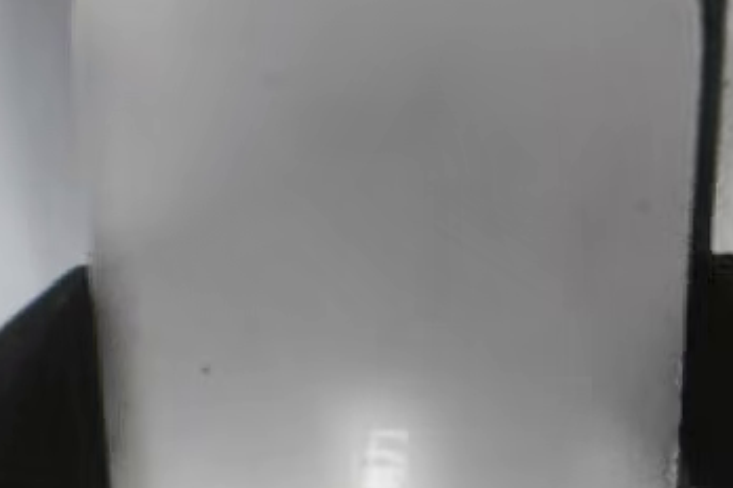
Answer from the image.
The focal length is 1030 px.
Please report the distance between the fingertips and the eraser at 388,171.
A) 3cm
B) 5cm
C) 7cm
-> A
